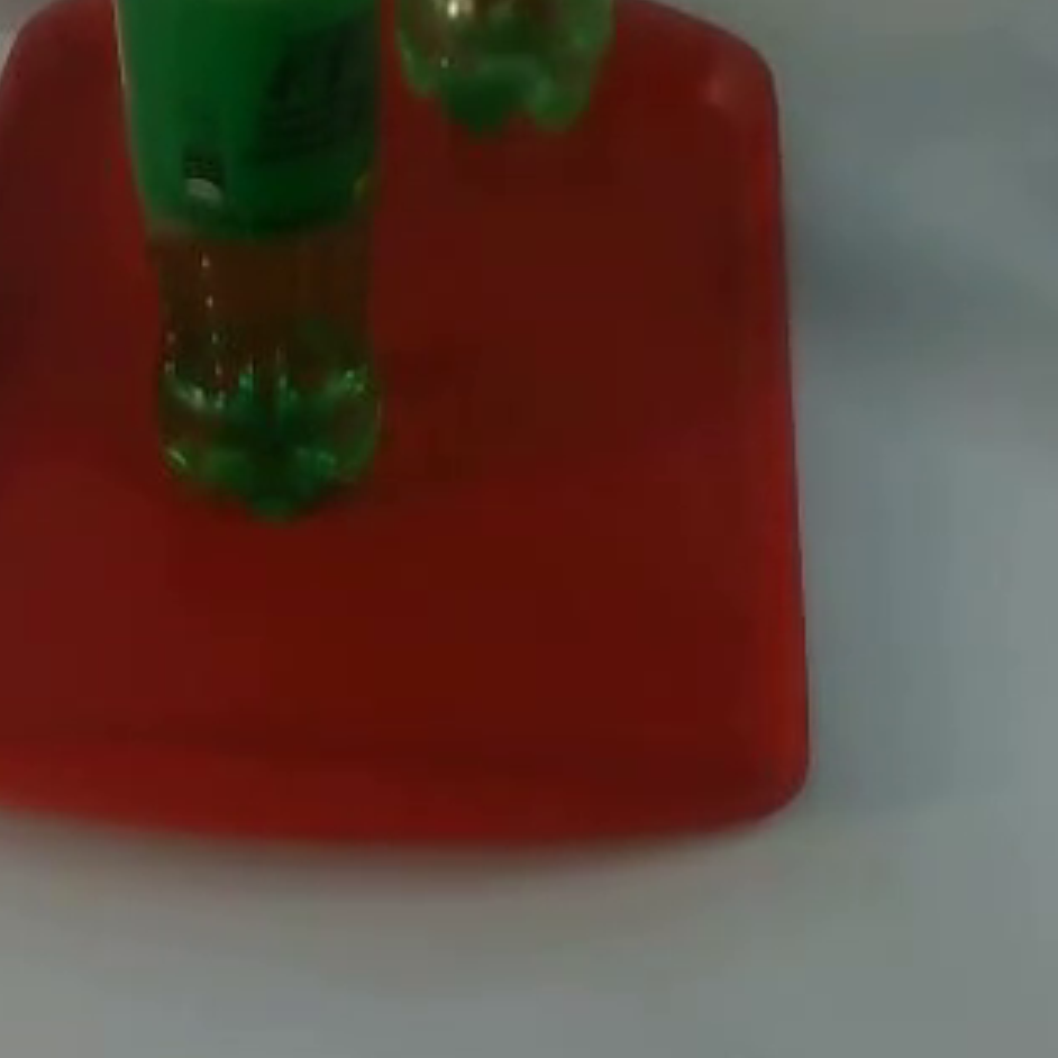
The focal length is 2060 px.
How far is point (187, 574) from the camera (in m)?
0.552
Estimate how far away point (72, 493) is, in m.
0.569
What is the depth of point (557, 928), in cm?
48.3
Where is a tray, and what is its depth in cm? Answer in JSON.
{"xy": [537, 641], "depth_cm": 54.0}
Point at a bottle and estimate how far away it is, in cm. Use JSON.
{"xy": [244, 35], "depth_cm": 45.1}
